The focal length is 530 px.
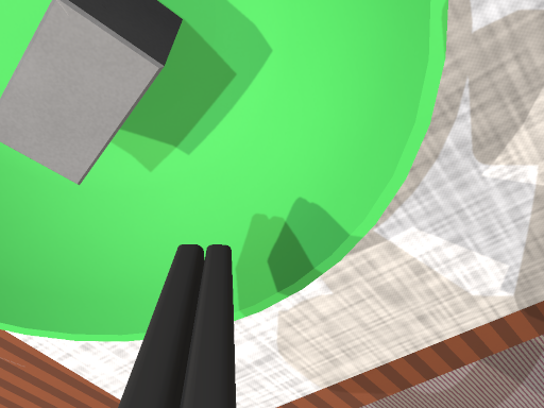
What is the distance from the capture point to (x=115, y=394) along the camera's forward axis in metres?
0.244

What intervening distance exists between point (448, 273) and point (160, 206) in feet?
0.352

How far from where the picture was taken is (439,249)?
0.185m

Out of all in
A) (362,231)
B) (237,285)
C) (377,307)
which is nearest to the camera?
(362,231)

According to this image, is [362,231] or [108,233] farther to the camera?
[108,233]

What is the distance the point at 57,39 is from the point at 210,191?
0.197 feet

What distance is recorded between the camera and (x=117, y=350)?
223mm

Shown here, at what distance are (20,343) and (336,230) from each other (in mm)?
164

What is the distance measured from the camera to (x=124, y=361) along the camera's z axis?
22.8 centimetres

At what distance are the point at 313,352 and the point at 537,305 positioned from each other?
0.090 meters

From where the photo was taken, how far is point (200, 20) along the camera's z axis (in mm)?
132

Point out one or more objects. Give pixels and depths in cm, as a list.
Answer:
- block (84, 79): 11.0 cm
- bowl (222, 159): 14.9 cm

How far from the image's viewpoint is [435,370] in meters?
0.233

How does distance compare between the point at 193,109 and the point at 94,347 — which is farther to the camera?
the point at 94,347

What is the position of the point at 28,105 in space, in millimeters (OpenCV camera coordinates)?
(-53, -21, 114)

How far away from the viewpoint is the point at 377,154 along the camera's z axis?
0.116 meters

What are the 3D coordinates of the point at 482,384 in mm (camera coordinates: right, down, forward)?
(561, 479, 1403)

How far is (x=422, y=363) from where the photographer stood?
9.04 inches
